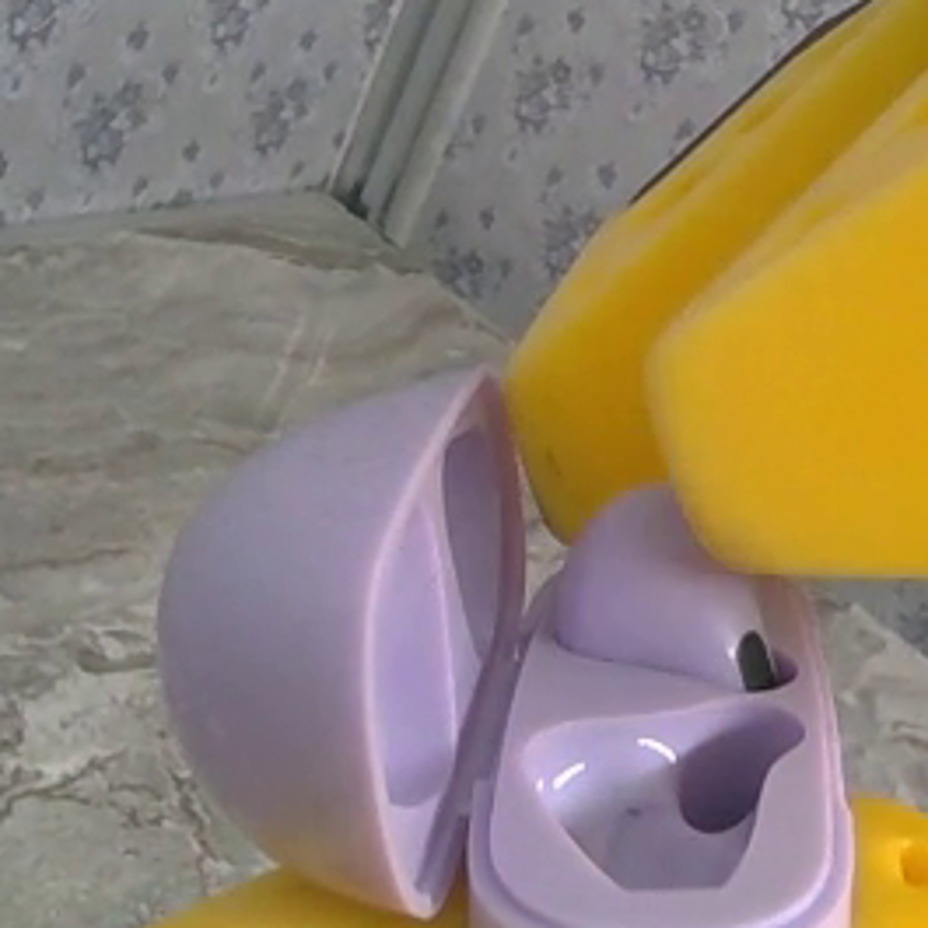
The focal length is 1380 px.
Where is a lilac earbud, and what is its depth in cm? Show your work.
Pixel: (649, 604)
Edges: (569, 560), (761, 602)
Span in pixels = √((761 - 569)² + (602 - 560)²) = 197 px
Real span ≈ 1.3 cm
Distance from the camera = focal length · real span / span in pixels = 1380 · 1.3 / 197 = 9.1 cm
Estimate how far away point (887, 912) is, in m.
0.071
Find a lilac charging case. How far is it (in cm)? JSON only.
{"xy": [397, 730], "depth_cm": 6.8}
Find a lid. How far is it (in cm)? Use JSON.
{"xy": [344, 586], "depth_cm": 6.6}
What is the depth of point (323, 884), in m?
0.069
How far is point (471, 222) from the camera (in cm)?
83.1
